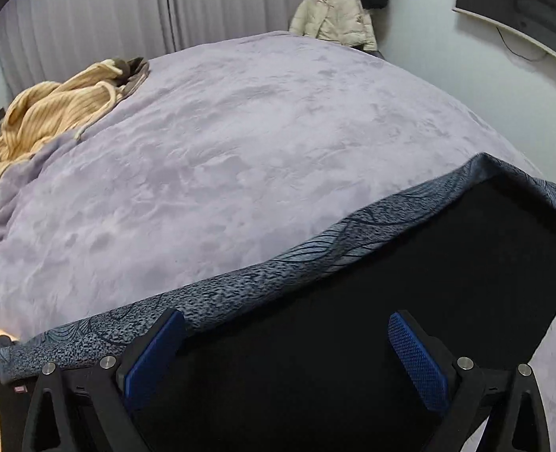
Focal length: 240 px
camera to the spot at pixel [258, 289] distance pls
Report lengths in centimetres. 14.5
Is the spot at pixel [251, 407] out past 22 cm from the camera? No
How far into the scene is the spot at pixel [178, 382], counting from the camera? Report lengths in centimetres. 11.8
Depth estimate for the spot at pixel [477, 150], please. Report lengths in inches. 10.9
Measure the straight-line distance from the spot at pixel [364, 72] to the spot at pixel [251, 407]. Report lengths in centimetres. 65.0
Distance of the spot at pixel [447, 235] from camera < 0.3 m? Yes
